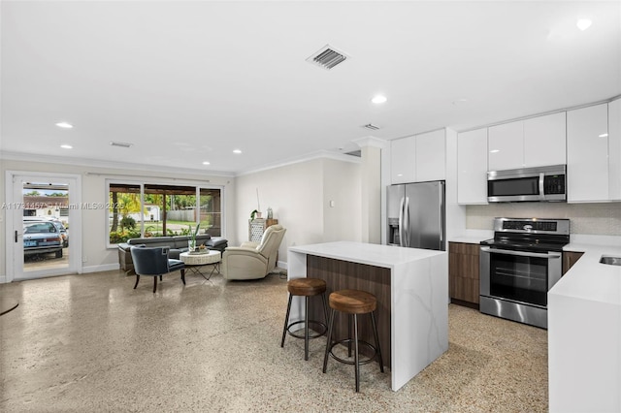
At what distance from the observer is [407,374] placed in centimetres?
228

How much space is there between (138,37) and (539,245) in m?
4.46

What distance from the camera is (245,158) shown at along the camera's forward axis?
251 inches

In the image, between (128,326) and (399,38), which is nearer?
(399,38)

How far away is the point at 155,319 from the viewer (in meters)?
3.63

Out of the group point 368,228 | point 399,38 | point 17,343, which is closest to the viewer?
point 399,38

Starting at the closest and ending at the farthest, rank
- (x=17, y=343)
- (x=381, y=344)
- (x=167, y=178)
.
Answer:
1. (x=381, y=344)
2. (x=17, y=343)
3. (x=167, y=178)

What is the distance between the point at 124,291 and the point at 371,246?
13.9 ft

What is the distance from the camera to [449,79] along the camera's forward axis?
2.65 metres

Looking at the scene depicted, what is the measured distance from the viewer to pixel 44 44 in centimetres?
205

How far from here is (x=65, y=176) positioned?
617cm

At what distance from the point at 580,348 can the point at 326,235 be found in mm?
4600

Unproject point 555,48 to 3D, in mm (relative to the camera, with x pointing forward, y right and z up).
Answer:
(2141, 1785, 1149)

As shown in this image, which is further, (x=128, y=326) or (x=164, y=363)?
(x=128, y=326)

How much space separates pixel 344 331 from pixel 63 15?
320cm

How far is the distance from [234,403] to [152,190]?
661 cm

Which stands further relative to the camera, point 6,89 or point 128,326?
point 128,326

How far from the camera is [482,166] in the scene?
4043 millimetres

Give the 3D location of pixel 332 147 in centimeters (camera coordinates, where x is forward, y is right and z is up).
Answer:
(543, 40, 108)

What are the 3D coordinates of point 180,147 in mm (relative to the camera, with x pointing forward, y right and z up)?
(5285, -2330, 1056)

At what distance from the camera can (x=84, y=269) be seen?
250 inches

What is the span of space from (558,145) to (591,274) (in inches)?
93.9

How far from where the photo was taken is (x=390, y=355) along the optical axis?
98.1 inches
